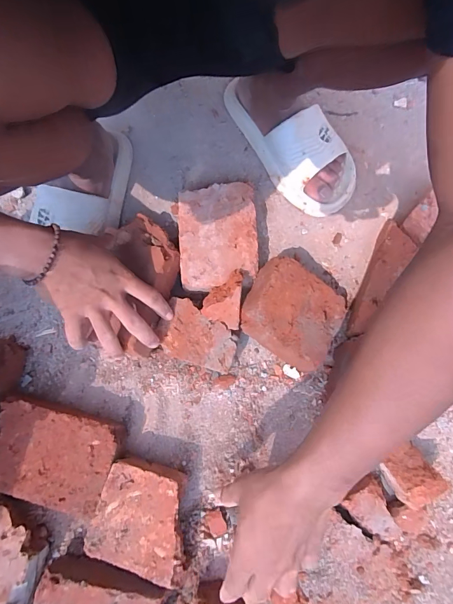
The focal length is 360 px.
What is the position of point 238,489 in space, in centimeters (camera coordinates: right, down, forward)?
(1.2, 18.5, 35.3)

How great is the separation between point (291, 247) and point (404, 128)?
28.3 centimetres

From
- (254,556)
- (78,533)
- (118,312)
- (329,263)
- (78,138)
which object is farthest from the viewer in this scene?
(329,263)

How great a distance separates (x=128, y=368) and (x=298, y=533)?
11.09 inches

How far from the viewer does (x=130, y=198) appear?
21.81 inches

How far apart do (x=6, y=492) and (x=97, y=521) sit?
110 millimetres

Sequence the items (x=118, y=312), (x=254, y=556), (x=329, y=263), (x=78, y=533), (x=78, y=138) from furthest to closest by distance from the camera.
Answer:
1. (x=329, y=263)
2. (x=78, y=533)
3. (x=118, y=312)
4. (x=254, y=556)
5. (x=78, y=138)

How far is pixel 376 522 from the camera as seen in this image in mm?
408

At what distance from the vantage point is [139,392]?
487 mm

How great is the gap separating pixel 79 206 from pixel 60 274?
151mm

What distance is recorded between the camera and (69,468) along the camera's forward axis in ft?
1.376

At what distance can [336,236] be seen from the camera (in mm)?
543

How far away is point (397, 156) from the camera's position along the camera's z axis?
22.70 inches

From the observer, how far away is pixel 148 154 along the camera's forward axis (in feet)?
1.909

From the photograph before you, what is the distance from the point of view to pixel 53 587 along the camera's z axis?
38.5 cm

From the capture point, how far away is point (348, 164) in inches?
21.51

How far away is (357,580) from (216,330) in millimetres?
317

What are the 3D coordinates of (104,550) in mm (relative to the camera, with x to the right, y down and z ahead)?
(-136, 276, 398)

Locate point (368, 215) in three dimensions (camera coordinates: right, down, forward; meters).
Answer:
(0.218, -0.134, 0.553)

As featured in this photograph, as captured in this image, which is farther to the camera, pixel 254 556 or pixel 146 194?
pixel 146 194

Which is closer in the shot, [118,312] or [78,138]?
[78,138]

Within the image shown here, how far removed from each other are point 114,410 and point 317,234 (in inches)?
15.24

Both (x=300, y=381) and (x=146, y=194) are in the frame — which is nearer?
(x=300, y=381)
